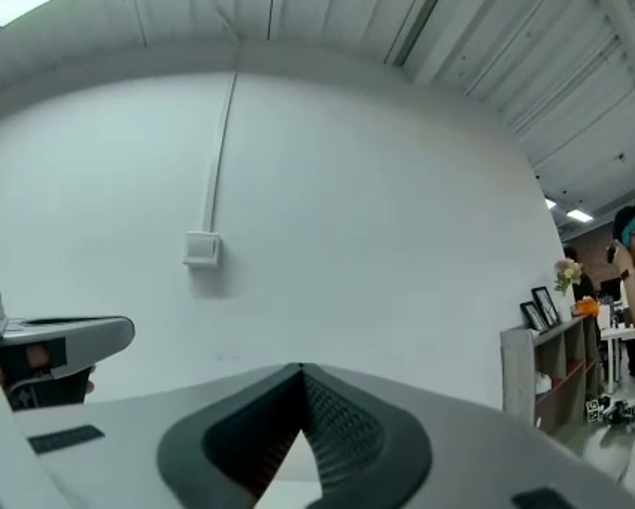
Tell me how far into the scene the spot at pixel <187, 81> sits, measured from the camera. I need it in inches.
About 28.5 in.

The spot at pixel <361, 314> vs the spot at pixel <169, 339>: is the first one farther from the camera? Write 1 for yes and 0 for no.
1

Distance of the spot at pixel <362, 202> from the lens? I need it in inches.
About 28.7 in.

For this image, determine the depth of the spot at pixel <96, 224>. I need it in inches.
About 19.3 in.

